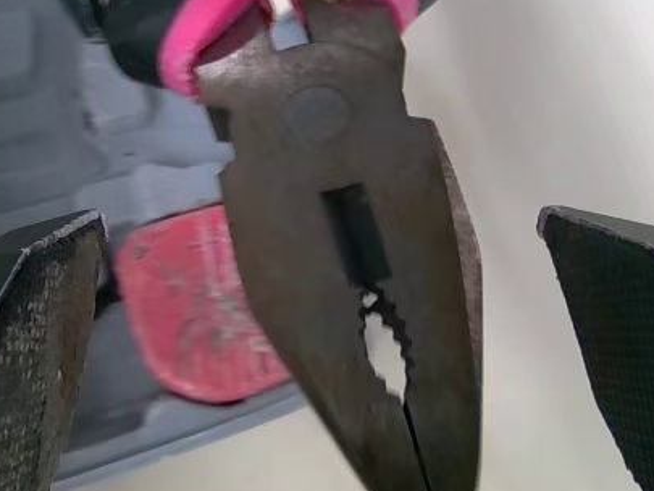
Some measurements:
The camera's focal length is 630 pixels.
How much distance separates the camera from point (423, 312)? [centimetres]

The depth is 8.5 centimetres.

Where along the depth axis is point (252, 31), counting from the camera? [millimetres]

Depth: 87 millimetres.

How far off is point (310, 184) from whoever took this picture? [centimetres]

8.5 centimetres or so.

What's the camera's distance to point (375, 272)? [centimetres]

Approximately 8.5 centimetres.

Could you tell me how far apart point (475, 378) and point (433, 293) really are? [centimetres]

Best guess: 1.2 centimetres.

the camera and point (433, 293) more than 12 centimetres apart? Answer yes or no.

no

